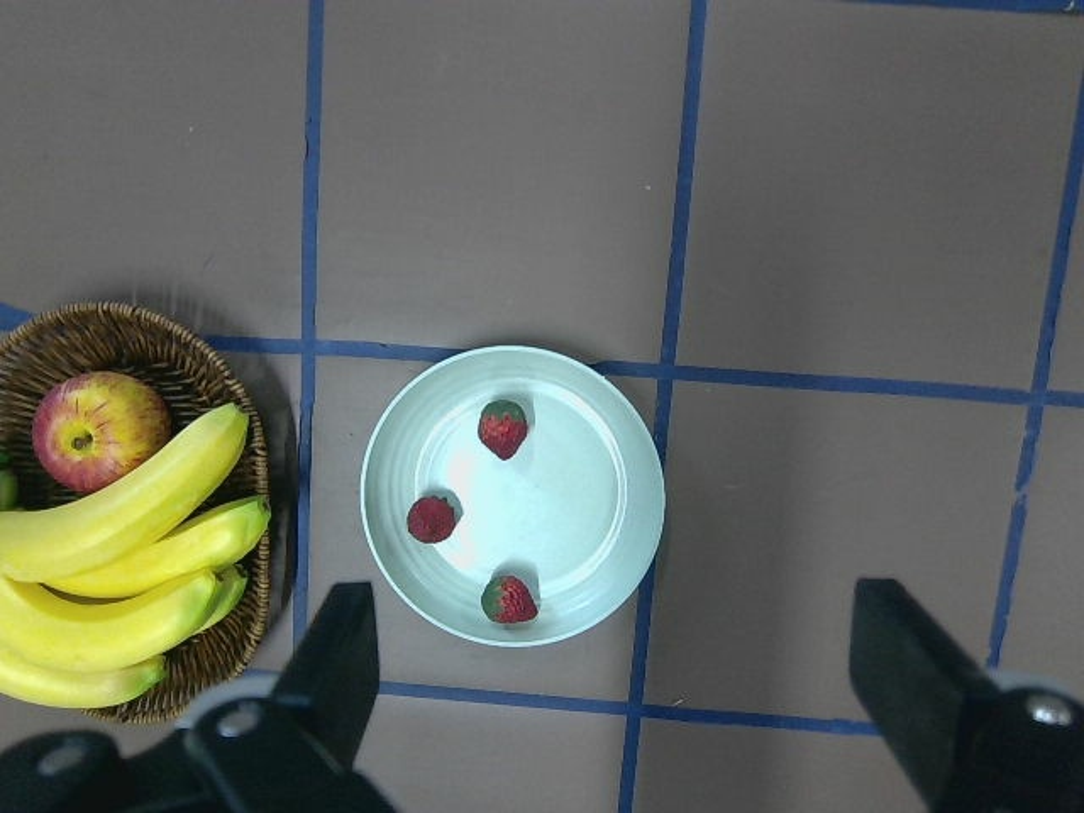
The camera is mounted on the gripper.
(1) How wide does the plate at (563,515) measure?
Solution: Around 7.6 inches across.
